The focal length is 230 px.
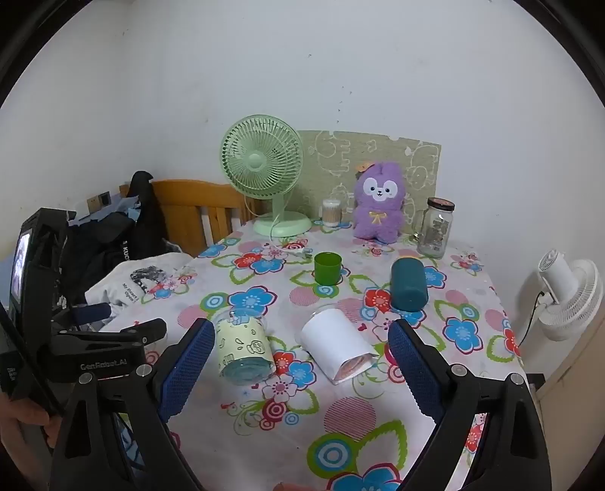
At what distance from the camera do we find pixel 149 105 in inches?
29.72

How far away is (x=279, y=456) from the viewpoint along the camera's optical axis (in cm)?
17.1

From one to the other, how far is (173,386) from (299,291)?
1.183 feet

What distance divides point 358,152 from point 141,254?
936 mm

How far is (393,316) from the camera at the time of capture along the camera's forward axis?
1.162ft

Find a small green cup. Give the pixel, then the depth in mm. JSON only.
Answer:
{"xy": [327, 267], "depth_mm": 416}

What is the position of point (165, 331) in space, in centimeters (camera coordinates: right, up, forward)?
(-12.2, -6.7, 17.6)

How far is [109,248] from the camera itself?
0.73 m

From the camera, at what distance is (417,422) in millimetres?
191

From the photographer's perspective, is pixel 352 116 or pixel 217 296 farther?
pixel 352 116

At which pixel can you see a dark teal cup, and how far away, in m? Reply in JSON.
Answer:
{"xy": [408, 284], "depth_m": 0.349}

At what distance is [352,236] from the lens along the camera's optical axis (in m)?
0.63

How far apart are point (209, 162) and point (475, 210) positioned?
0.94 metres

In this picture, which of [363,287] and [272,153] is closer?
[363,287]

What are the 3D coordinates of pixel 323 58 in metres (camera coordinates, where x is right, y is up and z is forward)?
(0.066, 0.589, 0.498)

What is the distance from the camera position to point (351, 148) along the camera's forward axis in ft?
2.01

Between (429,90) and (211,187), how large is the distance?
806mm

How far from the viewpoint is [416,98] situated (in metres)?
0.47

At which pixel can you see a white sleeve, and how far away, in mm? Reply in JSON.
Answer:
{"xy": [336, 345], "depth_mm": 239}

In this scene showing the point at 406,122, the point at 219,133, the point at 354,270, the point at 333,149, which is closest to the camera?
the point at 354,270
